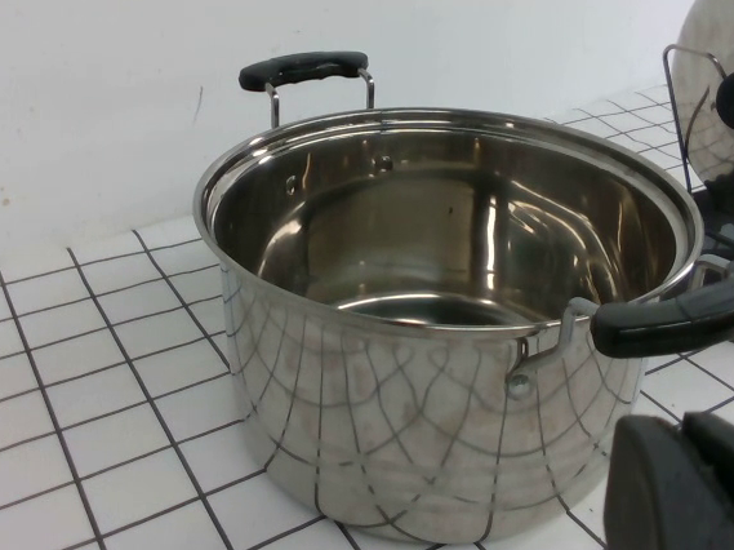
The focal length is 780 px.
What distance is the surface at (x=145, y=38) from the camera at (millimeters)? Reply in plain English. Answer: Along the camera's viewing axis, the surface at (x=145, y=38) is 540 millimeters out.
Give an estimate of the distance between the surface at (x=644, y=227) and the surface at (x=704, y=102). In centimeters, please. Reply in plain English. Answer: Straight-line distance, the surface at (x=644, y=227) to the surface at (x=704, y=102): 19.9 centimeters.
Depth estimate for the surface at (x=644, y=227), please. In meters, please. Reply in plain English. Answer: The depth of the surface at (x=644, y=227) is 0.379 meters.
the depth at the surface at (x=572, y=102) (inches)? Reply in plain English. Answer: The surface at (x=572, y=102) lies at roughly 33.2 inches from the camera.
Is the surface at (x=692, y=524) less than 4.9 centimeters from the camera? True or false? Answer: false
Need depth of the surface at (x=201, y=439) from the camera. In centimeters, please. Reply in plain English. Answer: Relative to the camera, the surface at (x=201, y=439) sits at a depth of 40.4 centimeters.
